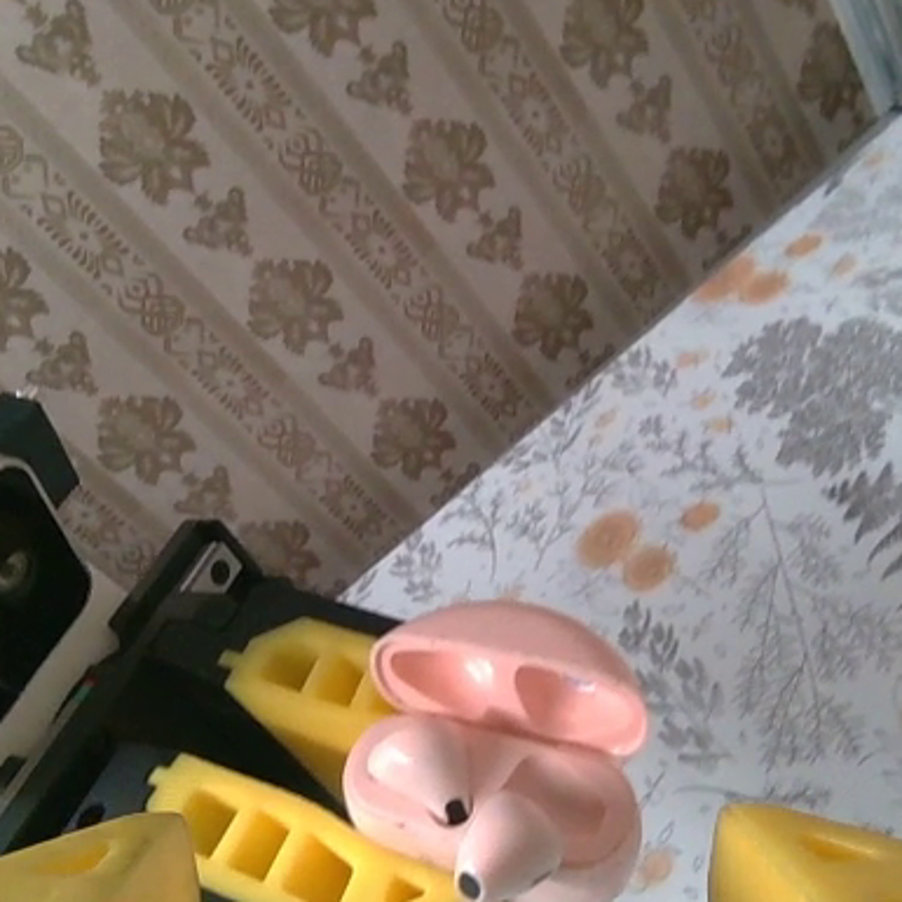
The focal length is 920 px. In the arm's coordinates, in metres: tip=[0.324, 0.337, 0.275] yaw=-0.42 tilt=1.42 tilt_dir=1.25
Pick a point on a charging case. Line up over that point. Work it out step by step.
Charging case: pixel (542, 701)
Where the gripper would land: below the image
Gap right in the image: about -0.004 m
Gap up in the image: about 0.046 m
Image right, in the arm's axes = (cos(yaw), sin(yaw)) = (cos(-0.42), sin(-0.42)) = (0.913, -0.408)
Image up, in the arm's axes = (-sin(yaw), cos(yaw)) = (0.408, 0.913)
Move = gap right * image right + gap up * image up = -0.004 * (0.913, -0.408) + 0.046 * (0.408, 0.913) = (0.015, 0.044) m
New position = tip + move = (0.324, 0.337) + (0.015, 0.044) = (0.339, 0.381) m
Distance to move = sqrt(0.015^2 + 0.044^2) = 0.046 m
Already lined up (within 0.02 m)? 0.046 >= 0.02, so no
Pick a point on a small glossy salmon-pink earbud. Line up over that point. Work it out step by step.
Small glossy salmon-pink earbud: pixel (511, 842)
Where the gripper would land: below the image
Gap right in the image: about -0.012 m
Gap up in the image: about 0.025 m
Image right, in the arm's axes = (cos(yaw), sin(yaw)) = (cos(-0.42), sin(-0.42)) = (0.913, -0.408)
Image up, in the arm's axes = (-sin(yaw), cos(yaw)) = (0.408, 0.913)
Move = gap right * image right + gap up * image up = -0.012 * (0.913, -0.408) + 0.025 * (0.408, 0.913) = (-0.001, 0.028) m
New position = tip + move = (0.324, 0.337) + (-0.001, 0.028) = (0.323, 0.365) m
Distance to move = sqrt((-0.001)^2 + 0.028^2) = 0.028 m
Already lined up (within 0.02 m)? 0.028 >= 0.02, so no
